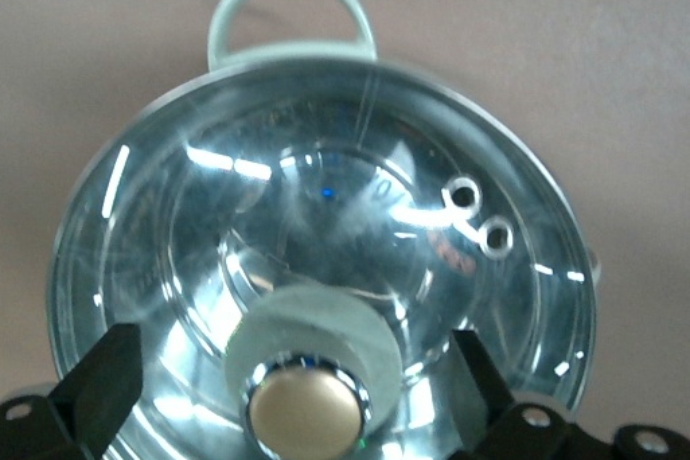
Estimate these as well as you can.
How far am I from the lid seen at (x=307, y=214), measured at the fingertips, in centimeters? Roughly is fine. Approx. 13 centimeters.
